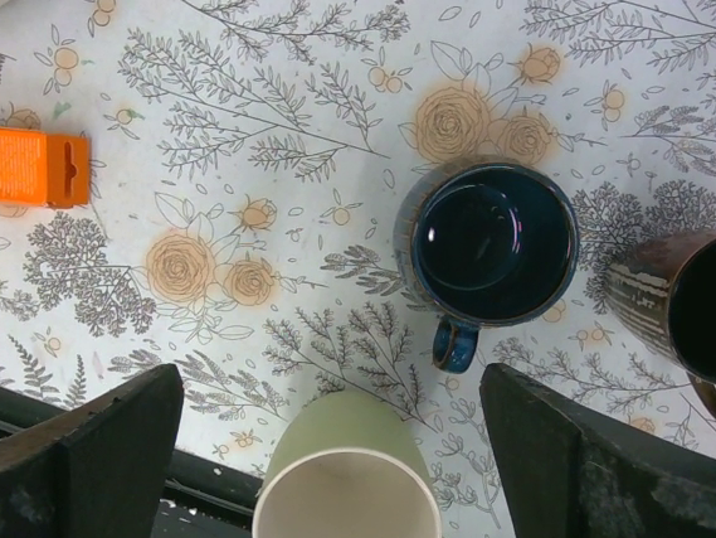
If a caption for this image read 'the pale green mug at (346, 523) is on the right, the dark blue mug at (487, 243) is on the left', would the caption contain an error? yes
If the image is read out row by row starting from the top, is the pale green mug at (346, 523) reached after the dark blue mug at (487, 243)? yes
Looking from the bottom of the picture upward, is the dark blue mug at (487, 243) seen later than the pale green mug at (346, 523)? yes
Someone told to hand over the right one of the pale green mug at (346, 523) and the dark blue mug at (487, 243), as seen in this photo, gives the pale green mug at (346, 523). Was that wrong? yes
